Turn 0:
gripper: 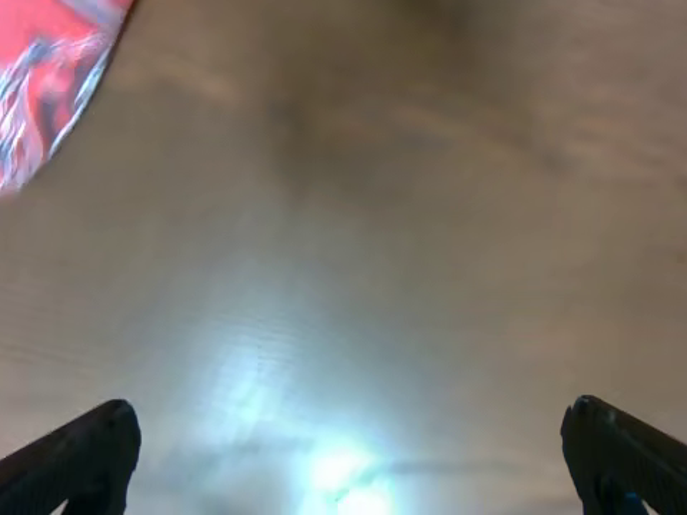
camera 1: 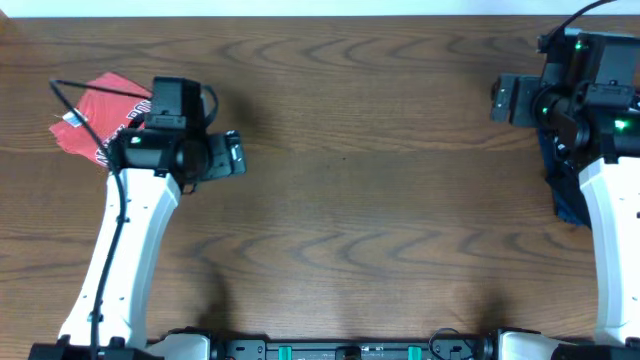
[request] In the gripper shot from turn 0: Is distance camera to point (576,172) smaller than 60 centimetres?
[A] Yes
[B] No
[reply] [A] Yes
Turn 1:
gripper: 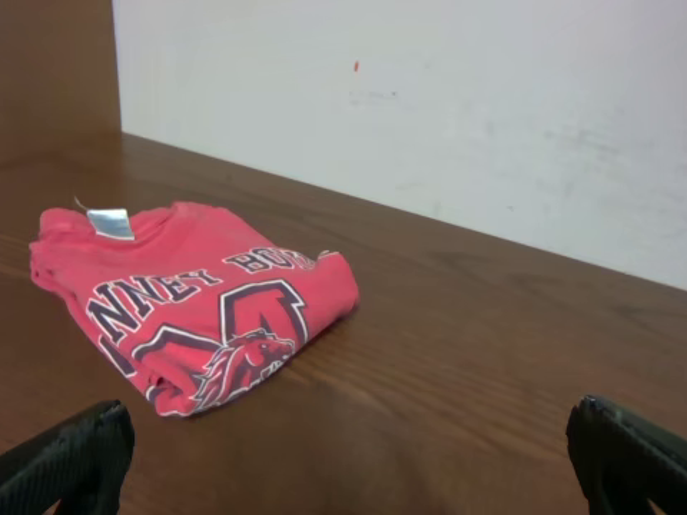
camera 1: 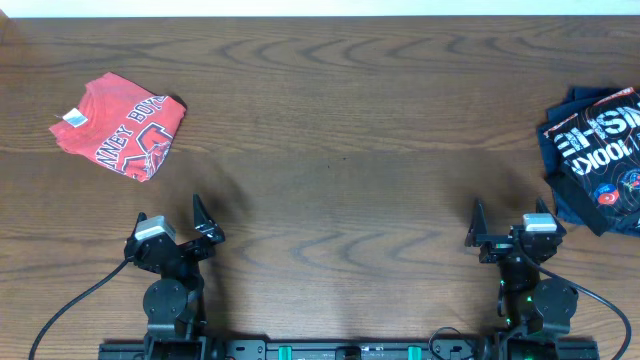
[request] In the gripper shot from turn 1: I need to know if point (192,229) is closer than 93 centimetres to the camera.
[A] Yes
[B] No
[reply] [A] Yes
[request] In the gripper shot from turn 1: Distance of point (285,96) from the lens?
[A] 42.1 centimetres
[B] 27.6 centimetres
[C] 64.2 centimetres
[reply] [C] 64.2 centimetres
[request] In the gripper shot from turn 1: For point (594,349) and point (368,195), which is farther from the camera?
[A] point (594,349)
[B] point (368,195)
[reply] [B] point (368,195)
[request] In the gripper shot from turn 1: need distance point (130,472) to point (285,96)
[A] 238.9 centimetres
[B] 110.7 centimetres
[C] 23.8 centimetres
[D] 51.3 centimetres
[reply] [D] 51.3 centimetres
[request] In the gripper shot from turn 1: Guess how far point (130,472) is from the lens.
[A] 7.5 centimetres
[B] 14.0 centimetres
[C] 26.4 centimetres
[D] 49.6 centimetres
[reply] [C] 26.4 centimetres
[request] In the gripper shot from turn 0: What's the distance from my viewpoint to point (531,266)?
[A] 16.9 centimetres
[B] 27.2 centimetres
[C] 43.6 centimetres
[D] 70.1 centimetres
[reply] [B] 27.2 centimetres
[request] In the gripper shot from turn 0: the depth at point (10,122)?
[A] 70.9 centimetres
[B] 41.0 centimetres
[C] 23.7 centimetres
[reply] [C] 23.7 centimetres
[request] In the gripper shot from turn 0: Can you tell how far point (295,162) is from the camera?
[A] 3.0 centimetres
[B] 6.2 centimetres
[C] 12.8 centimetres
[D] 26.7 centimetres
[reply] [D] 26.7 centimetres
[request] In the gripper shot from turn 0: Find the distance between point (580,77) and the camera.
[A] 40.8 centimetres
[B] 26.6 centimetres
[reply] [B] 26.6 centimetres
